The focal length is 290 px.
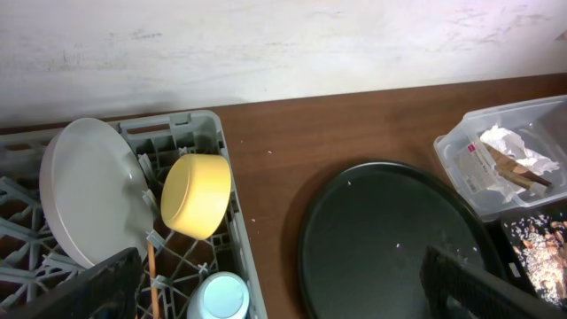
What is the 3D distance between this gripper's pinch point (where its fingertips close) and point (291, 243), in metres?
0.382

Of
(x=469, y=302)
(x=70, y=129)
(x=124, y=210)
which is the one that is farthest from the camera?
(x=124, y=210)

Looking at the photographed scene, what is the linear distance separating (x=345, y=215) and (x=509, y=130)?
45.6 cm

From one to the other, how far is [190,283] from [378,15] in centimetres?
49.8

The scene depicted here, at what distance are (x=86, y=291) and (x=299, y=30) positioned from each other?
17.65 inches

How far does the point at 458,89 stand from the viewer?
0.712m

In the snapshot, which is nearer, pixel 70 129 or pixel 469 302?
pixel 469 302

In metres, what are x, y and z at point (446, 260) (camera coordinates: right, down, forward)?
(0.047, 0.029, 0.082)

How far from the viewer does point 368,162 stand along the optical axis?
0.535 m

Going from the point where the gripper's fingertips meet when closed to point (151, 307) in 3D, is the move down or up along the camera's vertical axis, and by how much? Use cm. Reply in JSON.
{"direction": "down", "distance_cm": 16.0}

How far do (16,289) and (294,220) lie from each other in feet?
1.250

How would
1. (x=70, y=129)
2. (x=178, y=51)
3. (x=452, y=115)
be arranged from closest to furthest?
(x=70, y=129), (x=178, y=51), (x=452, y=115)

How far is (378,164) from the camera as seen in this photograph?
0.538 meters

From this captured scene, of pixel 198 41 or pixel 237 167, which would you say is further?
pixel 237 167

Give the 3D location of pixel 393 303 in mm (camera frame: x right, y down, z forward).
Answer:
(171, 224, 446)

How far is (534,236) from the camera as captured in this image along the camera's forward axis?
0.549m

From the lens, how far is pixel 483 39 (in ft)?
1.924

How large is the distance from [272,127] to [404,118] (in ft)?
0.983

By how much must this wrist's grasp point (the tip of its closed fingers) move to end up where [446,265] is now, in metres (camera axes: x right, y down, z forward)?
(0.048, -0.003, -0.013)

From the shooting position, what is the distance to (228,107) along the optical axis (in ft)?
1.841

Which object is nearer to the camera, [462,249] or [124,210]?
[124,210]

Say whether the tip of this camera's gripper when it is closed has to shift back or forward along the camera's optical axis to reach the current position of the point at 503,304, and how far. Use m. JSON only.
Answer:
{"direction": "back", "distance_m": 0.034}

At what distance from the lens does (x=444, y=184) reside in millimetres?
547

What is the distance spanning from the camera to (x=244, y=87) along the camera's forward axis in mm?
532

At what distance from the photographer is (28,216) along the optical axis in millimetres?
399

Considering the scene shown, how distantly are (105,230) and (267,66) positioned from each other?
0.346 m

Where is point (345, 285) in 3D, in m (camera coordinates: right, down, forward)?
(0.096, 0.195, 0.446)
